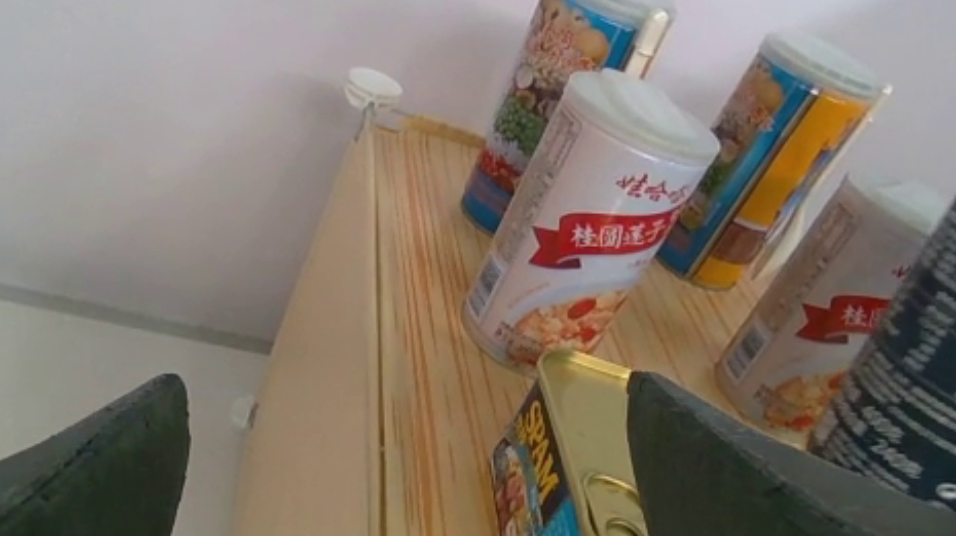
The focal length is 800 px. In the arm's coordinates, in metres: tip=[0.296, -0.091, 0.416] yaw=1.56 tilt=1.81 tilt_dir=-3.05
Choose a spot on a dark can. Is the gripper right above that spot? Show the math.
Dark can: at (934, 413)
Going straight down, the gripper lands: below the picture
Offset right in the picture ≈ 0.172 m
Offset up in the picture ≈ 0.063 m
Picture right, in the arm's axes = (cos(yaw), sin(yaw)) = (cos(1.56), sin(1.56)) = (0.011, 1.000)
Picture up, in the arm's axes = (-sin(yaw), cos(yaw)) = (-1.000, 0.011)
Move = offset right × picture right + offset up × picture up = 0.172 × (0.011, 1.000) + 0.063 × (-1.000, 0.011) = (-0.061, 0.173) m
Target = tip + move = (0.296, -0.091) + (-0.061, 0.173) = (0.235, 0.082) m
Distance to move = √((-0.061)² + 0.173²) = 0.183 m
Lined up (within 0.02 m)? 0.183 ≥ 0.02, so no
